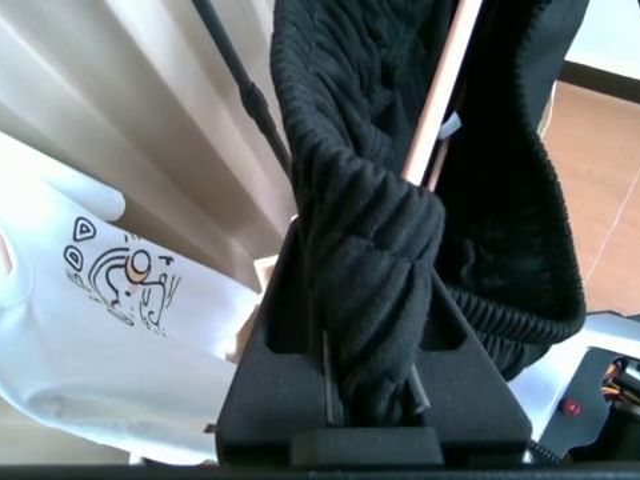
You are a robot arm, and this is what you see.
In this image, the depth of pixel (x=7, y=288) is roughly 36.1 cm.
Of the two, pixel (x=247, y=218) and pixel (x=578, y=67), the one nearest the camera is pixel (x=247, y=218).
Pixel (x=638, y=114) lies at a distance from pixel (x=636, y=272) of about 53.8 cm.
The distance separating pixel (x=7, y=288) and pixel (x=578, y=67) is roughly 162.0 cm.
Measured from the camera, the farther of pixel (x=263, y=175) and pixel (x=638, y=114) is pixel (x=638, y=114).
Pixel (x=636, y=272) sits 116.0 cm from the camera.
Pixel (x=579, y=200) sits 128.6 cm from the camera.
